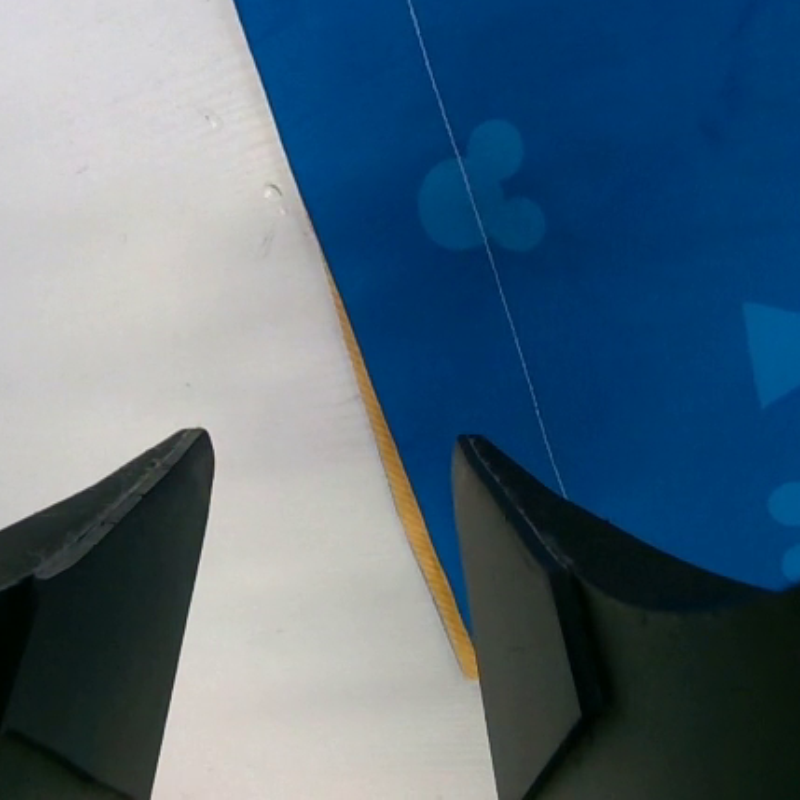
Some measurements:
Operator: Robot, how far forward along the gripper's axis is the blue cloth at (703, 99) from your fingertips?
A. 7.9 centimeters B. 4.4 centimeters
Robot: A. 7.9 centimeters
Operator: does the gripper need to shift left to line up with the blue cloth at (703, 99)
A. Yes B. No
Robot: B. No
